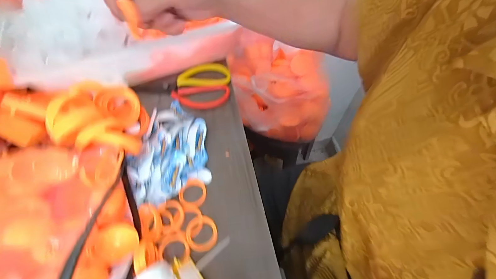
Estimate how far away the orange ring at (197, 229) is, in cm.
27.2
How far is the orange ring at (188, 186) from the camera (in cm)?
29.9
